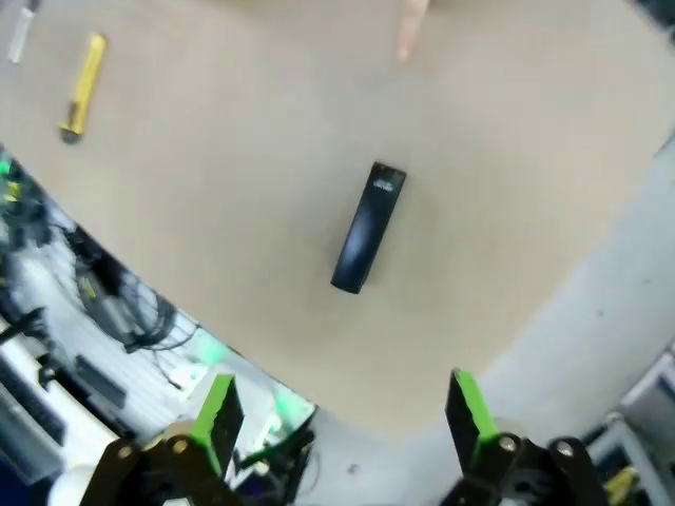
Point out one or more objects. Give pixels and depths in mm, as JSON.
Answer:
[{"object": "stapler", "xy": [368, 227], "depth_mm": 338}]

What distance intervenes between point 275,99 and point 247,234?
0.504 feet

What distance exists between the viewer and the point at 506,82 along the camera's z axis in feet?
0.980

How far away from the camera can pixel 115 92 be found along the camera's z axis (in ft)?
1.356

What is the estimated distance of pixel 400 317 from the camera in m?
0.409

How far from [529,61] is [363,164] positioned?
0.193m

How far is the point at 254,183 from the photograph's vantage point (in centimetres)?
40.7

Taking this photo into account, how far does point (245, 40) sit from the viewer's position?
1.151 ft

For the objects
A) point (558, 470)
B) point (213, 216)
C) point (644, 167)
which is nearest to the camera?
point (558, 470)

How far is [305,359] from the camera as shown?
465 mm

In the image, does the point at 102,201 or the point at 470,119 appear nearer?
the point at 470,119

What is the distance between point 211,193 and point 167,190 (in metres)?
0.066

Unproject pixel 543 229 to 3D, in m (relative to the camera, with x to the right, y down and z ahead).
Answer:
(0.211, -0.035, 0.333)

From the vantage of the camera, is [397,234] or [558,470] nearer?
[558,470]

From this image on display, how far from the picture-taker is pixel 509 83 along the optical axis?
0.298 metres

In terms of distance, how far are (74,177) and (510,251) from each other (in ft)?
1.921

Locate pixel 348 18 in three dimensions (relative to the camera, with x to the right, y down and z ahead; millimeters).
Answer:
(21, -236, 317)

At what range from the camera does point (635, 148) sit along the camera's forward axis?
275mm
